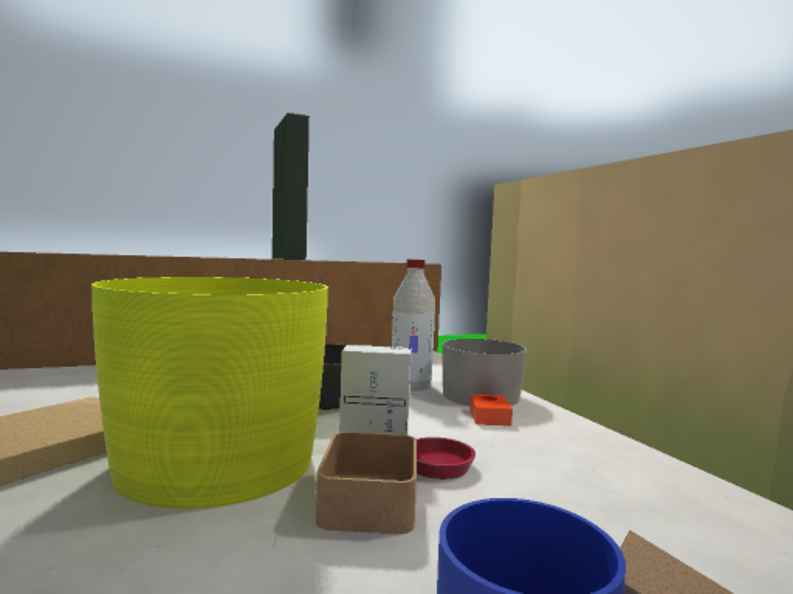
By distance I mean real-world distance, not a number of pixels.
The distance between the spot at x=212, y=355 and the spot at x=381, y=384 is 202mm.
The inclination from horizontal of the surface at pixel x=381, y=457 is 90 deg.
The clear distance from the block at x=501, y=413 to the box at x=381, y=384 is 114mm.
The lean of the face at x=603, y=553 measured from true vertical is 1 deg.
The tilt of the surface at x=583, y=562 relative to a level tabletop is 90 deg.
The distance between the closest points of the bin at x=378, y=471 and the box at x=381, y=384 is 56mm.
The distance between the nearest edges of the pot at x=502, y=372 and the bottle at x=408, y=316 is 21mm.
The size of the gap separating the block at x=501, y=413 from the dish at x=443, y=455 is 106mm.
